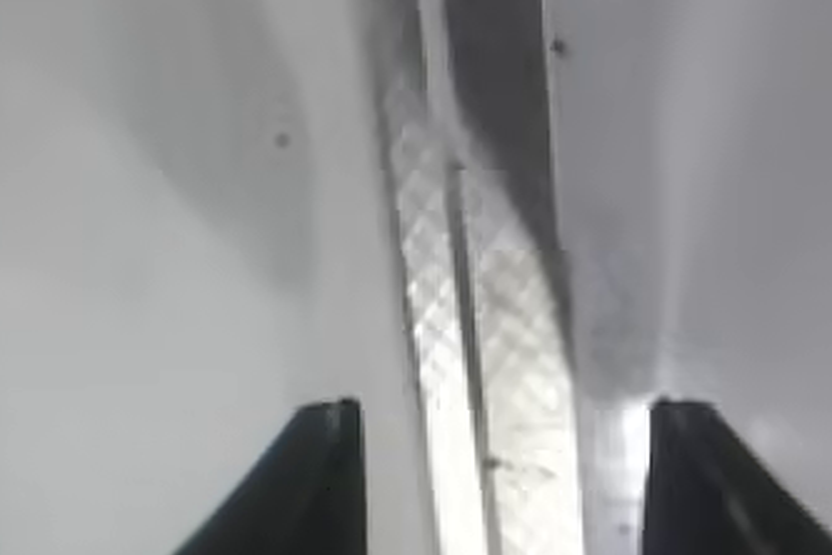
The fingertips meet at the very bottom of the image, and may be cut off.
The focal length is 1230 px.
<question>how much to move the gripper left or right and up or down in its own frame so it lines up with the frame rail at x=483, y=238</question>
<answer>left by 3 millimeters, up by 21 millimeters</answer>
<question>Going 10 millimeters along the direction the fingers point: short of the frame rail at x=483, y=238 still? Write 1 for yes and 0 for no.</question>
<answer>1</answer>
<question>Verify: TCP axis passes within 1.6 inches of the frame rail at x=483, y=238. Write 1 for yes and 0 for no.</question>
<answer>1</answer>
